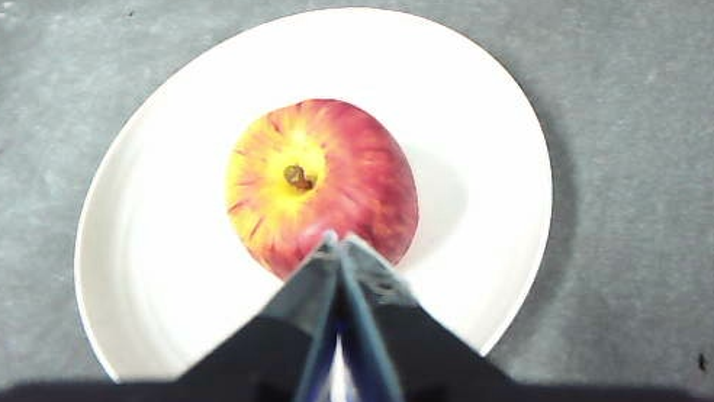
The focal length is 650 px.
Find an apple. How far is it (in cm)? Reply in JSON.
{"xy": [318, 167], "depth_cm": 22.8}
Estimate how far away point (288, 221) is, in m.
0.22
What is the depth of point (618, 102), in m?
0.29
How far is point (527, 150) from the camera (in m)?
0.26
